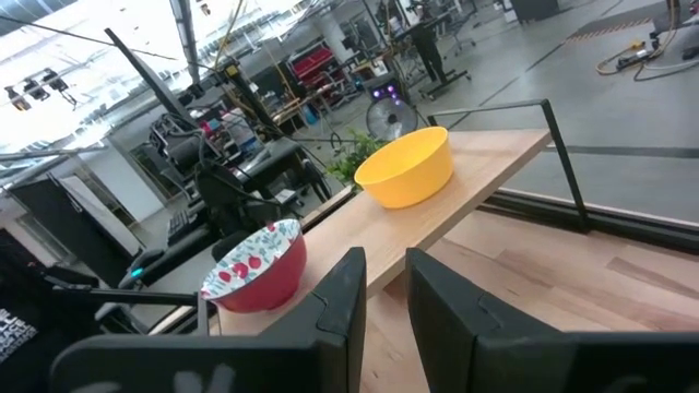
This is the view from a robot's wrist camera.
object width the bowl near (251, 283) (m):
0.096
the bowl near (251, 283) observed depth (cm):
31.1
